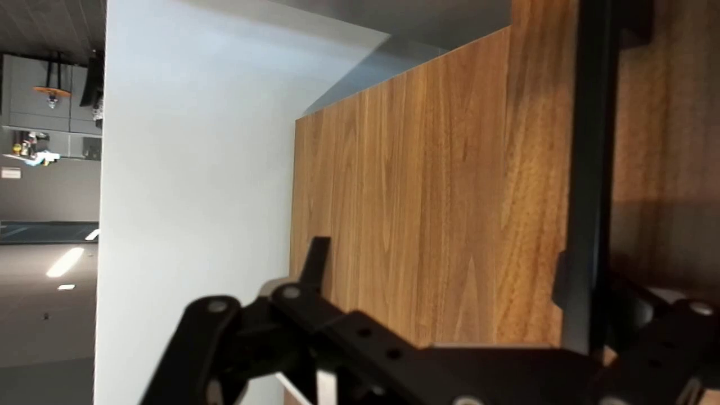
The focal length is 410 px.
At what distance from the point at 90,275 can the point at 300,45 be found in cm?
496.2

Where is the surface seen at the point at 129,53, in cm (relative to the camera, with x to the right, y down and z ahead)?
(-38.1, -24.5, 67.3)

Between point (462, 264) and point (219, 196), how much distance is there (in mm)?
512

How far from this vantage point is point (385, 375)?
0.255 feet

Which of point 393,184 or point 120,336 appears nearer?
point 393,184

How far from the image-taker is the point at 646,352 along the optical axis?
8.4 cm

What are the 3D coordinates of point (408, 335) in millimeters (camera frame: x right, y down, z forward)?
(47, 138, 432)

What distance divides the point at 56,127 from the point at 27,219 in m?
1.375

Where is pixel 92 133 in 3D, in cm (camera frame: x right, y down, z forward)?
(-345.0, -89.6, 526.8)

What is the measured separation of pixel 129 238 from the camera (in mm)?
682

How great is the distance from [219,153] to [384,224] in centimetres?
39.5

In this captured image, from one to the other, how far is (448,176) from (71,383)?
2.958 meters

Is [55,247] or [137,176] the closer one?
[137,176]

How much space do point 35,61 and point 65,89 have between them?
43.0cm

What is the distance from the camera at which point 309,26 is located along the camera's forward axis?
2.606 ft

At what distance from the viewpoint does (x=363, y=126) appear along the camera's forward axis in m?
0.536

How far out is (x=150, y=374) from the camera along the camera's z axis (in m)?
0.700

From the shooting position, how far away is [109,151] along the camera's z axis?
66.8cm

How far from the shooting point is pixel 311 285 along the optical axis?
124 mm

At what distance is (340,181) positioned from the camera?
59.1cm

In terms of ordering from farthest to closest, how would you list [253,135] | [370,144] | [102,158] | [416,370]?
[253,135]
[102,158]
[370,144]
[416,370]

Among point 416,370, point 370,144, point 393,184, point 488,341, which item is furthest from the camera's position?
point 370,144
